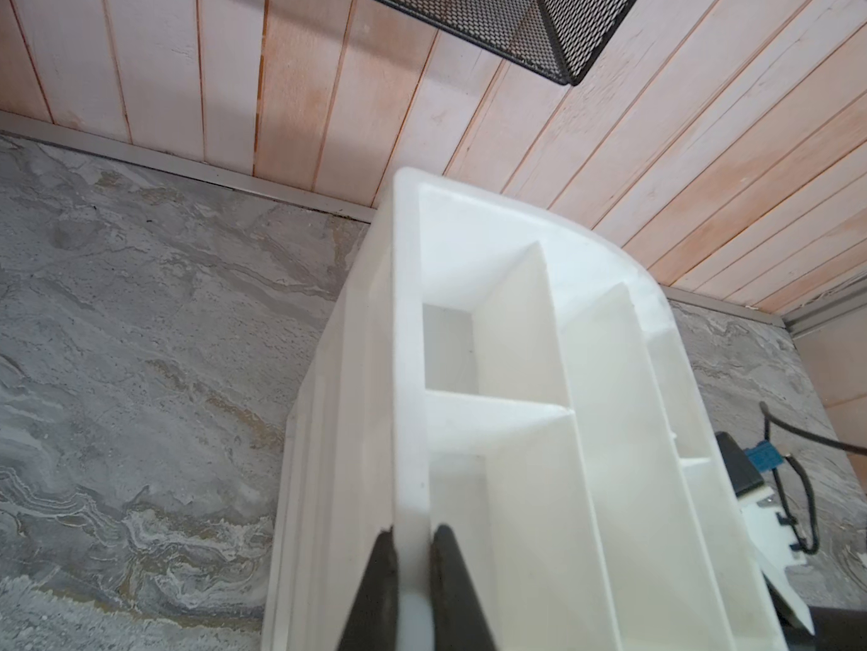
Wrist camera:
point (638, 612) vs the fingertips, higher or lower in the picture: Lower
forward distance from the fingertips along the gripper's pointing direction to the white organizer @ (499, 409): 6.1 centimetres
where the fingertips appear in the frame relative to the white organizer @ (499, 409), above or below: Below
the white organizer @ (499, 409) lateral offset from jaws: Right 3.1 centimetres
